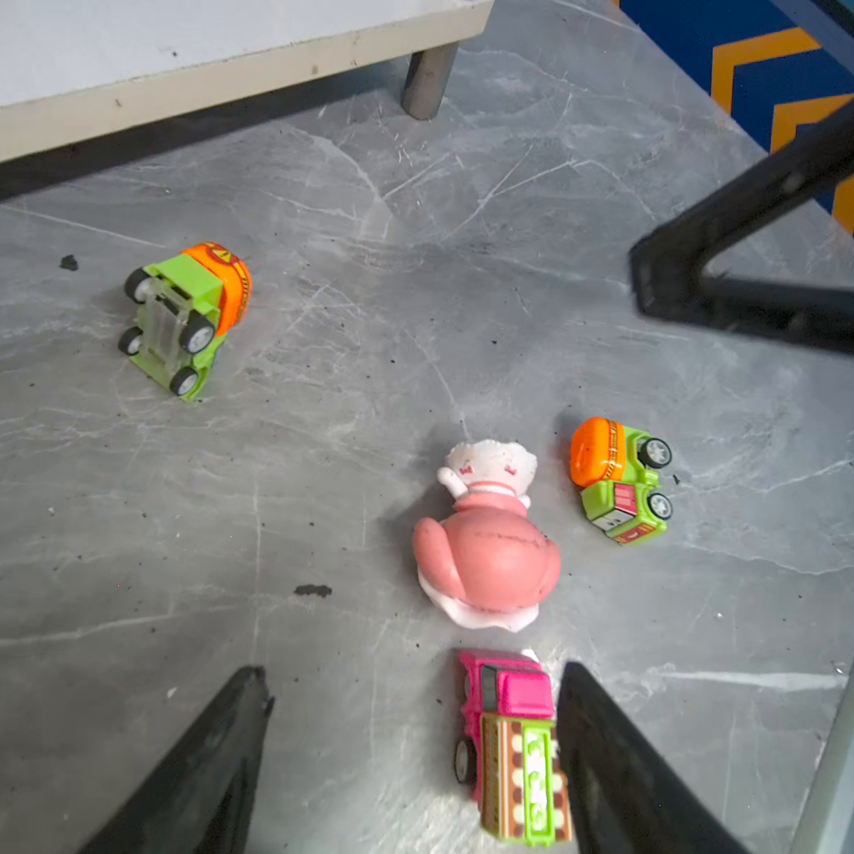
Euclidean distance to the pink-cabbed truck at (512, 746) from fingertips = 76 millimeters.
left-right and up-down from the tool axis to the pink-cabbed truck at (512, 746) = 32 millimeters to the right, then 63 millimeters down.
